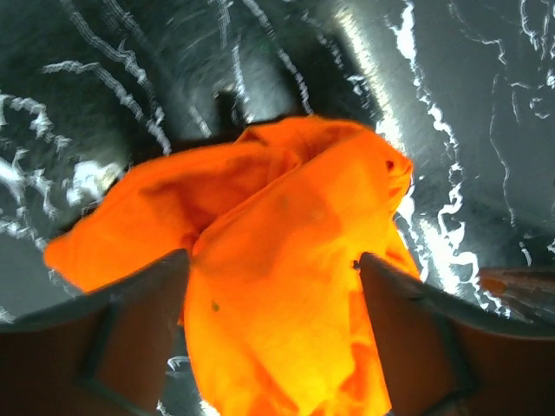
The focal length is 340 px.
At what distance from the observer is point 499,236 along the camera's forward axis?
28.2cm

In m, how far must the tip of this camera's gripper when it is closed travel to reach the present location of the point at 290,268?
0.011

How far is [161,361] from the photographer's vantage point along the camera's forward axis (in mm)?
113

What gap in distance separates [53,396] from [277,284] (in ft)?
0.331

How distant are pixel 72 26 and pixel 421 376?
189mm

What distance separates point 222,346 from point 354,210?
117 mm

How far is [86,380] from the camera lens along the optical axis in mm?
68

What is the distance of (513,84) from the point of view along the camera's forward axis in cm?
22.6

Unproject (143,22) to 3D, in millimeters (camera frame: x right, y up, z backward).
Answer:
(-62, 87, -154)

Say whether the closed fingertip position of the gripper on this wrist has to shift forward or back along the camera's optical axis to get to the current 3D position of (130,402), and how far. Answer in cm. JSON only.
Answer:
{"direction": "back", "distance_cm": 6.0}

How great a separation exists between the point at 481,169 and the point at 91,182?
25.8 cm

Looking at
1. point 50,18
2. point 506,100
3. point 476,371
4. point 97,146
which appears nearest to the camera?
point 476,371

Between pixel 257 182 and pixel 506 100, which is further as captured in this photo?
pixel 506 100

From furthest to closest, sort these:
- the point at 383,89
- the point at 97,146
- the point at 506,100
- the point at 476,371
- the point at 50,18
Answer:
the point at 506,100 → the point at 383,89 → the point at 97,146 → the point at 50,18 → the point at 476,371

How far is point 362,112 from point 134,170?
133 millimetres

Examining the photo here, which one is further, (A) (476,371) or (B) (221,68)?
(B) (221,68)

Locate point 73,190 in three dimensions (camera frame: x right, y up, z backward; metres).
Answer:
(-0.106, 0.011, -0.173)

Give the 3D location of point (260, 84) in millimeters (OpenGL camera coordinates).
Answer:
(-10, 67, -180)

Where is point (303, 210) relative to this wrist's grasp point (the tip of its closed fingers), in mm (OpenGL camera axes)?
(13, 20, -4)

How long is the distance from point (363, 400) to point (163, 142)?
192 mm

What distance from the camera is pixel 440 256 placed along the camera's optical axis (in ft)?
0.888

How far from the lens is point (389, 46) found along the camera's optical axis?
192mm

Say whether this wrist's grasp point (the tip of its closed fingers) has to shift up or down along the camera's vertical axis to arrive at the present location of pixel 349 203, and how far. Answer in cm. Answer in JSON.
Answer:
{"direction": "up", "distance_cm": 2.3}

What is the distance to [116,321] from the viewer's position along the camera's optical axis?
8.0cm

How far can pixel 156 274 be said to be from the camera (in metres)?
0.109

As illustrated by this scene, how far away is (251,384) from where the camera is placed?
225 mm

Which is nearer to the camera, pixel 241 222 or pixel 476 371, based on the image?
pixel 476 371
